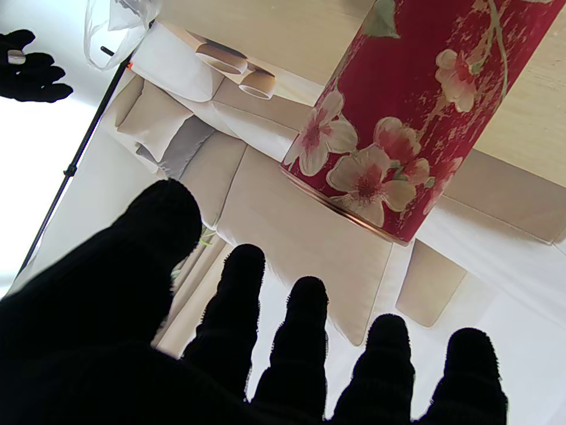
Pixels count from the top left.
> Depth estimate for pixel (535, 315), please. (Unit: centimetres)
51.2
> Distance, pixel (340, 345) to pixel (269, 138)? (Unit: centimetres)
43.6
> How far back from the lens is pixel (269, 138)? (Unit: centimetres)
70.1
